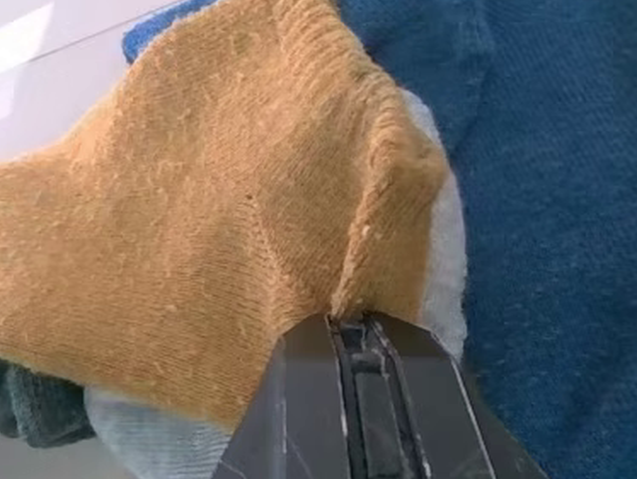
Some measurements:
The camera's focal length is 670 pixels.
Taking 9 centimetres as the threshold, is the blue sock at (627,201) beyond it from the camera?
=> yes
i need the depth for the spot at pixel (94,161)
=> 13.7 centimetres
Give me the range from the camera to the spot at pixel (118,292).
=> 11.8 centimetres
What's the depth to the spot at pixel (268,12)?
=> 13.5 centimetres
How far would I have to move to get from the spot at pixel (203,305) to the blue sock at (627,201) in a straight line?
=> 8.1 centimetres
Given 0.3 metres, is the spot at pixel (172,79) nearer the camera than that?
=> yes
